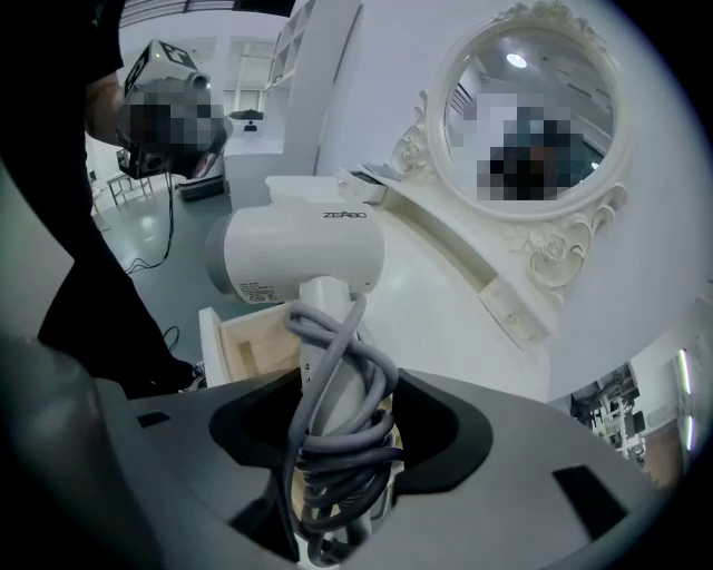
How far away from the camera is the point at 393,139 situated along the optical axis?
517 mm

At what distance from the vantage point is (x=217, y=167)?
144.3 cm

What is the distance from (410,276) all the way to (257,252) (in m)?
0.288

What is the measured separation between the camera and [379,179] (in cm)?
46.2

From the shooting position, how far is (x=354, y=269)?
12.3cm

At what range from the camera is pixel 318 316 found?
0.101 m

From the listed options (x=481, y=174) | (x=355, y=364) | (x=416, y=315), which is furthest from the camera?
(x=481, y=174)

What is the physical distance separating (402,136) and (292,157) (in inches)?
30.50

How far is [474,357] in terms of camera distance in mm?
241

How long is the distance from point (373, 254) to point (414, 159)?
0.557 meters

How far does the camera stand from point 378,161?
2.001 ft

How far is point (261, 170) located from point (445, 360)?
4.220ft

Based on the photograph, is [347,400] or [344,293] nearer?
[347,400]

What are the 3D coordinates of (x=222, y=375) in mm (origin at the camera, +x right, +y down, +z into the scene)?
(-162, 109, 159)

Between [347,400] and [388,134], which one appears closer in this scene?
[347,400]

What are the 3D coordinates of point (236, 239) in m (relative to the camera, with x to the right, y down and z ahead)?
(-0.085, -0.034, 0.105)

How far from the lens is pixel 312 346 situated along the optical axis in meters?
0.100
